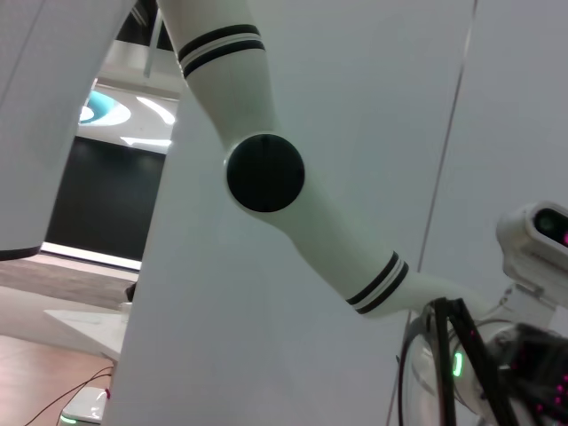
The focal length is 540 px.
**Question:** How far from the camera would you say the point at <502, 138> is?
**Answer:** 30.3in

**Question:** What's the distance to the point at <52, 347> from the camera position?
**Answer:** 128.2in

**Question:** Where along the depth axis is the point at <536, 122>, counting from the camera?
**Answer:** 30.3in

